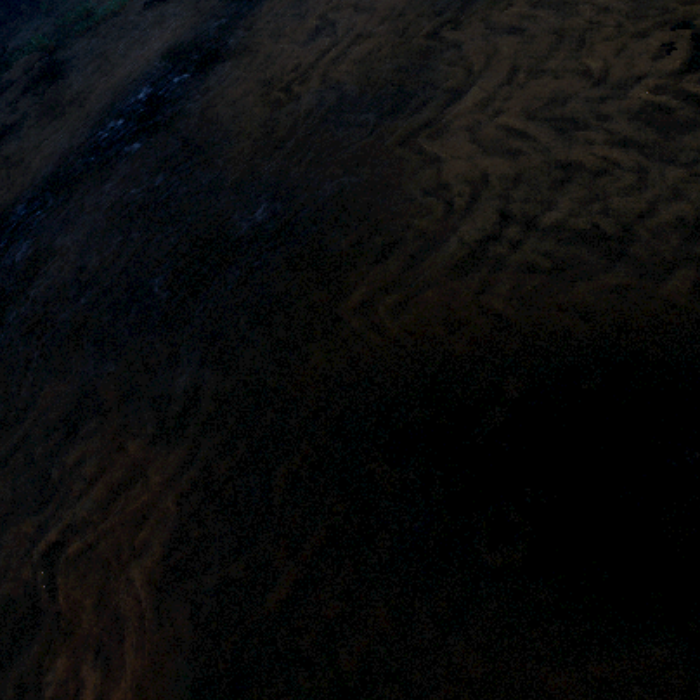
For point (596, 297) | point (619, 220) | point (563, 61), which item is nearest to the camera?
point (596, 297)

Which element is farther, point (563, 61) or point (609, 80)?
point (563, 61)

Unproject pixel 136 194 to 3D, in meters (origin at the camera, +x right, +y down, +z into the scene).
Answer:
(-1.97, -1.44, 4.77)

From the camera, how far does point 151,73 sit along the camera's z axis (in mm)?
6746

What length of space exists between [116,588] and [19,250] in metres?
3.91

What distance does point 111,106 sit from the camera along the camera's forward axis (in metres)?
6.56

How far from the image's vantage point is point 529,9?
3.99 metres

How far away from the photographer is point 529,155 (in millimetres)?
3099

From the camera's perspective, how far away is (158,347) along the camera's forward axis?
3.39 metres

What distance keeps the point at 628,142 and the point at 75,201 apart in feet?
15.6

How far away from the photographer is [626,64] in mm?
3254

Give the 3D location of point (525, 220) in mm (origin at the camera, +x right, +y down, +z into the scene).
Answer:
(864, -662, 2846)

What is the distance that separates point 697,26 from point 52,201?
5584mm

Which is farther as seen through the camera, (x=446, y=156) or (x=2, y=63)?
(x=2, y=63)

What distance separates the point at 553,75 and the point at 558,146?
2.42 ft

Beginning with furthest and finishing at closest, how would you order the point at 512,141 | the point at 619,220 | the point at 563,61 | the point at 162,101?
the point at 162,101, the point at 563,61, the point at 512,141, the point at 619,220

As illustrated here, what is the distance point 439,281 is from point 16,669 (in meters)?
2.60

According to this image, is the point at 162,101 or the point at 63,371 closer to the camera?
the point at 63,371

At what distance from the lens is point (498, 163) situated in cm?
313

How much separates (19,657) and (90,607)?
40 cm

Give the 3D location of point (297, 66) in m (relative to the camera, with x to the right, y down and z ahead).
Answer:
(-0.52, -2.79, 5.13)

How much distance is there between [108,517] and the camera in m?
2.72

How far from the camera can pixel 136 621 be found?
2.35m
